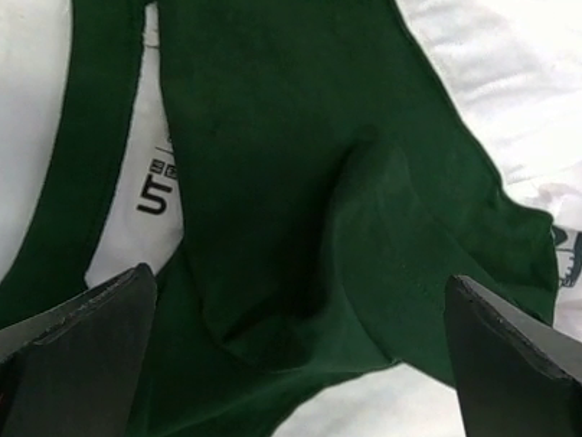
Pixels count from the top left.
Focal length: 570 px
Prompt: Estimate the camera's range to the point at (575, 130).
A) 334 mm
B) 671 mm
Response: A

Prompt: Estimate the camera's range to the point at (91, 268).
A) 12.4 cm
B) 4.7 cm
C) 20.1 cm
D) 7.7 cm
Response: C

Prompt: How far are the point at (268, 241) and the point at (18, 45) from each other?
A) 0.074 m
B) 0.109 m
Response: B

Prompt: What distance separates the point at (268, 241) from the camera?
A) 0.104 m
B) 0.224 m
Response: B

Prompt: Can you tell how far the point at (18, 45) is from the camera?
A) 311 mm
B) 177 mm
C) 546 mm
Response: B

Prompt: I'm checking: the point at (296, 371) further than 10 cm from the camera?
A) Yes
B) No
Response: A

